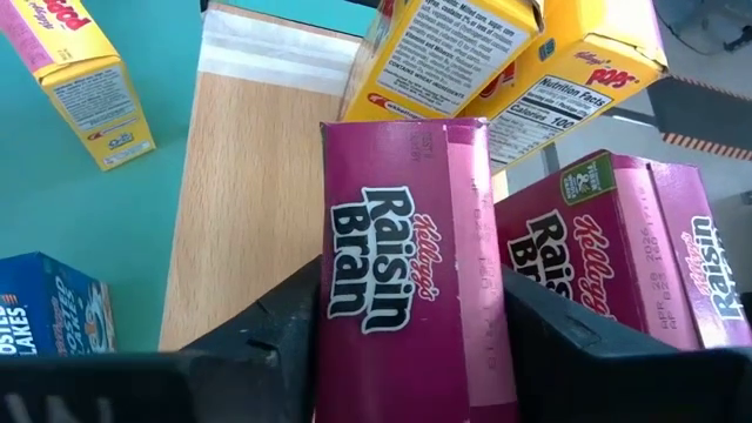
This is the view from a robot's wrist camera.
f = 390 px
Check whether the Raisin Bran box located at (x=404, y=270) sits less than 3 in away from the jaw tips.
yes
